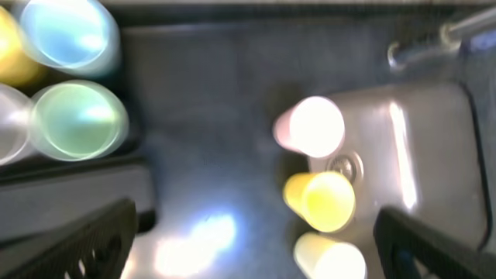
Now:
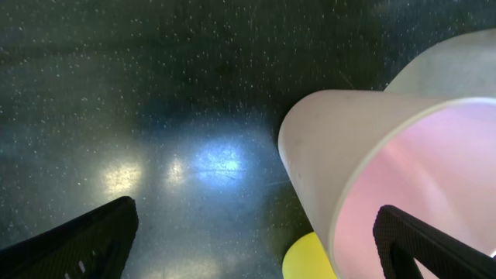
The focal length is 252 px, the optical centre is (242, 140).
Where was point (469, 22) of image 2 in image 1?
[335, 93]
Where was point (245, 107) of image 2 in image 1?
[259, 123]
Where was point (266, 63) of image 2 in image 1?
[265, 108]
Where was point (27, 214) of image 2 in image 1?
[186, 162]
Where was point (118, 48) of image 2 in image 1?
[219, 104]
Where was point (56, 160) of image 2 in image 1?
[198, 141]
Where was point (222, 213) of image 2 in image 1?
[254, 166]
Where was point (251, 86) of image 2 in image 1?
[260, 116]
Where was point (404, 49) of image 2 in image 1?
hidden
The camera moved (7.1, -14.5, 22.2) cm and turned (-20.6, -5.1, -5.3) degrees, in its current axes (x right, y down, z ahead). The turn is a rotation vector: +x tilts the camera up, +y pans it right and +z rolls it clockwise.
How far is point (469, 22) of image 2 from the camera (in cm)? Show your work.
Same point in image 1: (335, 93)
Lens distortion: small
Without the rotation = (335, 93) rotated by (20.6, 5.1, 5.3) degrees = (387, -4)
Parallax in x = 387 - 469 = -82 px
Pixels from centre = 387 - 242 = 145 px
Depth = (focal length · move right - pixels from centre · move ahead) / parallax = (252 · 7.1 - 145 · 22.2) / (-82) = (1789.2 - 3219) / (-82) = -1429.8 / (-82) = 17.4 cm
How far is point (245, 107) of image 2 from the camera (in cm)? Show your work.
Same point in image 1: (259, 123)
Lens distortion: small
Without the rotation = (259, 123) rotated by (20.6, 5.1, 5.3) degrees = (291, 28)
Parallax in y = 28 - 107 = -79 px
Pixels from centre = 28 - 140 = -112 px
Depth = (focal length · move down - pixels from centre · move ahead) / parallax = (252 · (-14.5) - (-112) · 22.2) / (-79) = (-3654 - (-2486.4)) / (-79) = -1167.6 / (-79) = 14.8 cm
